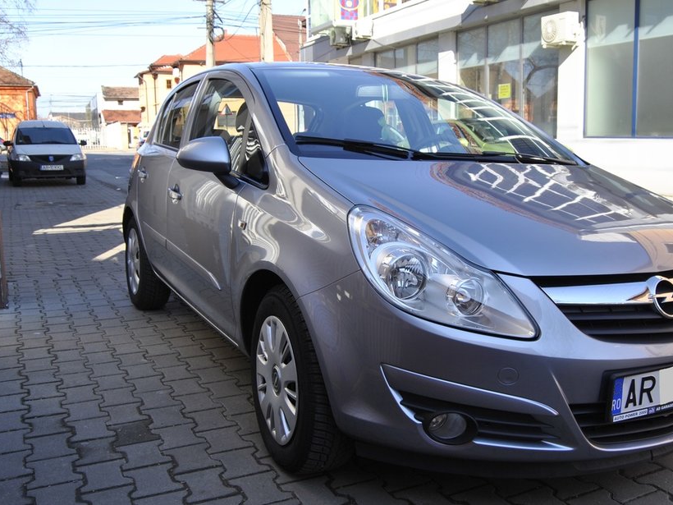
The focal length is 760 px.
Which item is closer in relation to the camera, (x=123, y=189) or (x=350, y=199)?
(x=350, y=199)

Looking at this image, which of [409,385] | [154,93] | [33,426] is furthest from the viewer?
[154,93]

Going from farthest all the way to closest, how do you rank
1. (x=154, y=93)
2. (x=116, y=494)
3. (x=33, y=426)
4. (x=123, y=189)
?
(x=154, y=93)
(x=123, y=189)
(x=33, y=426)
(x=116, y=494)

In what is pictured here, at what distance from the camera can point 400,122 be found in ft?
12.2

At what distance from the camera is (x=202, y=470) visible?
3.05 meters

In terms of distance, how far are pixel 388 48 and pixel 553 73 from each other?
7479 mm

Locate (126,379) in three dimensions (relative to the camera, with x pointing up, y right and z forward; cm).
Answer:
(-69, -114, 422)

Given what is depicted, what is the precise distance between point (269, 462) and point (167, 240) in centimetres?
187

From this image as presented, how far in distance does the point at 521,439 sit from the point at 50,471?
188 centimetres

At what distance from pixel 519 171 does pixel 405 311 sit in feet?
4.08

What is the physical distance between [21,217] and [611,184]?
1149 centimetres

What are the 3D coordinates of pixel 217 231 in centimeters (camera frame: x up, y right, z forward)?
(10, -56, 362)

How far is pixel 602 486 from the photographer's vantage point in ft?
9.26

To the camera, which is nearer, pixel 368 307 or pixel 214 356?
pixel 368 307

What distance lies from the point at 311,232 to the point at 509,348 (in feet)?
2.87

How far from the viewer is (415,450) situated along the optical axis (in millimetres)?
2415

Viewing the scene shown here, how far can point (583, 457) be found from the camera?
2368 mm

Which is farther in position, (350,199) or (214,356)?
(214,356)

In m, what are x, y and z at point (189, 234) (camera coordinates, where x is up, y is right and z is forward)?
(0.10, -0.78, 4.09)

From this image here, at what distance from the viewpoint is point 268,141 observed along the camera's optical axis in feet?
11.1

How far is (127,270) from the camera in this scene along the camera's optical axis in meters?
5.93

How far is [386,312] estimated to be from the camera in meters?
2.40

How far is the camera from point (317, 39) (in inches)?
1044
